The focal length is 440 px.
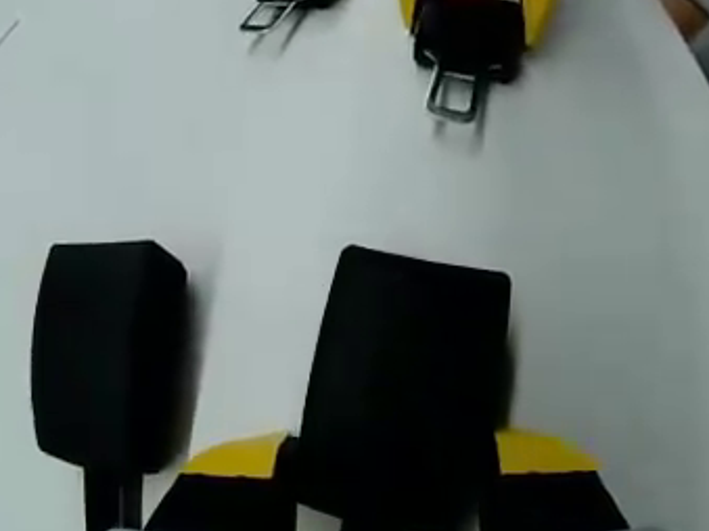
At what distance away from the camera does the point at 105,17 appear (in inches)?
9.92

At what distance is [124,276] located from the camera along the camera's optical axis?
0.404 ft

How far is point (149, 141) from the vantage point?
7.39 inches

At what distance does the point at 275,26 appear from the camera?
209mm

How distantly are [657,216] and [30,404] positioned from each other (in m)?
0.26

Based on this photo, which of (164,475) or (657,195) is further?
(657,195)

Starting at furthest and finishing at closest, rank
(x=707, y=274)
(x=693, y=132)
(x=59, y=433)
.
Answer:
(x=693, y=132) → (x=707, y=274) → (x=59, y=433)

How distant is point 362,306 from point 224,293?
6.0 centimetres

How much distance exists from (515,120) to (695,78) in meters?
0.13

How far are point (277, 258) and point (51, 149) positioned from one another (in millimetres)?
155

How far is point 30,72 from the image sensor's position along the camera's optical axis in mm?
236

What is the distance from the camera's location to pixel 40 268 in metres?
0.16

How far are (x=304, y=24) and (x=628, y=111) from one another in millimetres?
176

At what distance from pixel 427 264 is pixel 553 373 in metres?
0.06

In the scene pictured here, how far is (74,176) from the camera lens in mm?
184

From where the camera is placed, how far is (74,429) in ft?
0.36

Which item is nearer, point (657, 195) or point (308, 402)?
point (308, 402)

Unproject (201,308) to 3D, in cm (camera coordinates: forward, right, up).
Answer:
(15.0, -5.4, -1.6)

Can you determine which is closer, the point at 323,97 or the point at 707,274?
the point at 707,274

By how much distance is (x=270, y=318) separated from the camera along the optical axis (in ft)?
0.48

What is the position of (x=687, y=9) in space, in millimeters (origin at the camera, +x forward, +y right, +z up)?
(474, 536, 400)

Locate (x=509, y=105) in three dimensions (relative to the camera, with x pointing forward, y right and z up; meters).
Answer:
(0.178, 0.068, 0.070)

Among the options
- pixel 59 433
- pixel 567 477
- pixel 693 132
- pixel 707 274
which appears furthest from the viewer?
pixel 693 132
